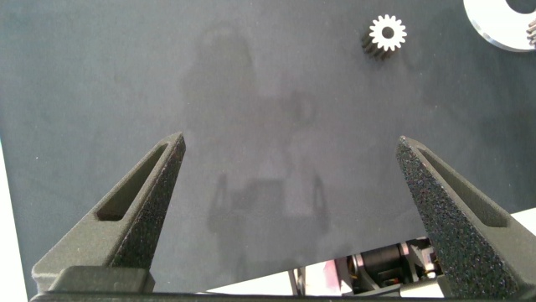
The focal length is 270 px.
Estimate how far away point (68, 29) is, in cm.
31.5
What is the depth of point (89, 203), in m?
0.301
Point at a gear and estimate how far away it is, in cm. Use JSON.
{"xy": [383, 39], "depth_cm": 30.5}
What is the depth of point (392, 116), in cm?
32.5
